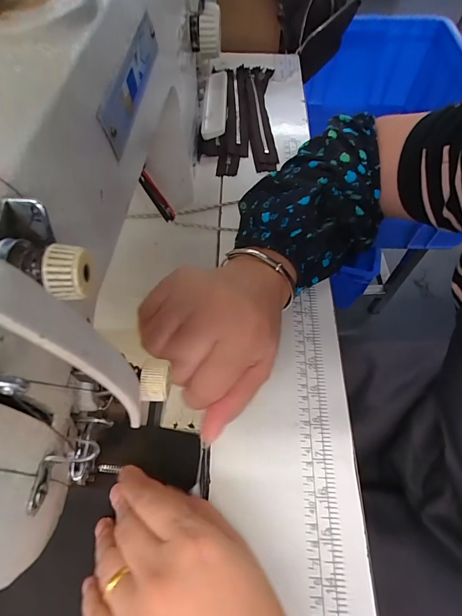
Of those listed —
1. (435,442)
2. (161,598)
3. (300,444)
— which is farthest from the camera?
(435,442)

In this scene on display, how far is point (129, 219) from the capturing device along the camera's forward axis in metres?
0.380

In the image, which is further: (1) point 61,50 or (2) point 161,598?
(2) point 161,598

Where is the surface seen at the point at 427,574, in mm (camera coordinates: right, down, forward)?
(170, 230, 305)

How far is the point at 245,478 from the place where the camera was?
0.260 m

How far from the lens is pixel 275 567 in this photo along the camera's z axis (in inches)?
9.29

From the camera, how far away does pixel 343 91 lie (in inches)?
35.42

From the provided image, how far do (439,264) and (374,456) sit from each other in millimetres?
982

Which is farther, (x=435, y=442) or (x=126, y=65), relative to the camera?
(x=435, y=442)

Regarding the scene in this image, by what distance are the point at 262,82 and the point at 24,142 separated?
50.3 cm

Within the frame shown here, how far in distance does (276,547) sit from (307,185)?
27.1 cm

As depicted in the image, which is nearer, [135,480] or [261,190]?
[135,480]

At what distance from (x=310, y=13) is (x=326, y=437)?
61.5cm

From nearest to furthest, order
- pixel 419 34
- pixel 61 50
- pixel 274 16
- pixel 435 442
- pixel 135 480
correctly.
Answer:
pixel 61 50 < pixel 135 480 < pixel 435 442 < pixel 274 16 < pixel 419 34

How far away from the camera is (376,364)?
486 millimetres

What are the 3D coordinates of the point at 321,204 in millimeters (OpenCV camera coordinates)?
(78, -88, 301)

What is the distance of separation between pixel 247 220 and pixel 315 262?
2.67 inches

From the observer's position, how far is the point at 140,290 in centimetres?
34.3

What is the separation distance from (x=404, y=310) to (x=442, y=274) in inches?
9.51

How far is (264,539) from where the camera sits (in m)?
0.243

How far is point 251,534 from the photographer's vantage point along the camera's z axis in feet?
0.804

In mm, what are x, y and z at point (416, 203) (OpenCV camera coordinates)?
(165, -93, 314)

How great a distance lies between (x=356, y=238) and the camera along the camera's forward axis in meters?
0.330
